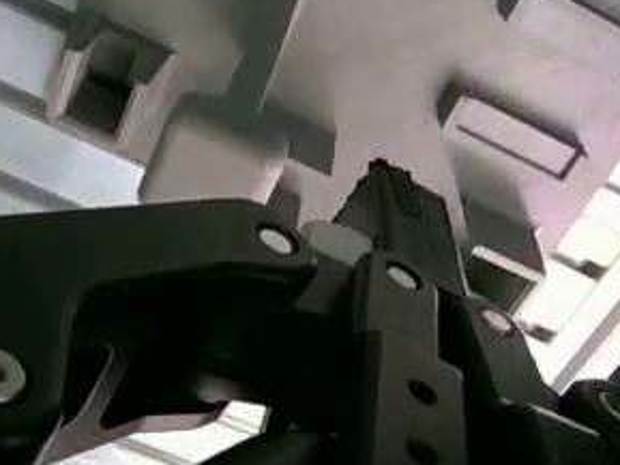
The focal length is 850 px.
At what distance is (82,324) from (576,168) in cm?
27.2

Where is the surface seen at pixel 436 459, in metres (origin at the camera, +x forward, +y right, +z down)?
(0.086, 0.013, 0.023)

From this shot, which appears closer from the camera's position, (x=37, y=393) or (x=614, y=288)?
(x=37, y=393)

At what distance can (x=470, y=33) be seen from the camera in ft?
1.044

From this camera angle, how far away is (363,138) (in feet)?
1.119

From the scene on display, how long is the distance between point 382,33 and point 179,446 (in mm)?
243

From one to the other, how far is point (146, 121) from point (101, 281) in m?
0.259

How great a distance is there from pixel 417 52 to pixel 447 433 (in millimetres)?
251

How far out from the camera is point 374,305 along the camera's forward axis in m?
0.113

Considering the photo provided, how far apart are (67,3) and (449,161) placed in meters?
0.161

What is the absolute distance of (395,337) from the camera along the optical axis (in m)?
0.103

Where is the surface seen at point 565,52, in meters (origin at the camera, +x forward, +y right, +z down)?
(0.318, 0.095, -0.067)

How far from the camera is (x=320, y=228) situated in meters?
0.142

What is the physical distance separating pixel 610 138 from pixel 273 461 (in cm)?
28.6

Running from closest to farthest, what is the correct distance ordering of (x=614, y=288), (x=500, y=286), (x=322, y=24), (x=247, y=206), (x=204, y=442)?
(x=247, y=206) → (x=322, y=24) → (x=500, y=286) → (x=614, y=288) → (x=204, y=442)

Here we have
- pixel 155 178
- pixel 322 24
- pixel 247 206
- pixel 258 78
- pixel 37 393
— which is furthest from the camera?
pixel 322 24

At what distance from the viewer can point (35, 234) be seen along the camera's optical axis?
0.097 meters

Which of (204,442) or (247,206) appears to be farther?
(204,442)

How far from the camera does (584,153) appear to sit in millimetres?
330

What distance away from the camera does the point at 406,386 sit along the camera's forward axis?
94 mm

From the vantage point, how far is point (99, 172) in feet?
1.198

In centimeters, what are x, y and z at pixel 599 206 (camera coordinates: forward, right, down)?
(35.7, 12.3, -1.1)

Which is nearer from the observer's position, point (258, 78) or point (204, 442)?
point (258, 78)
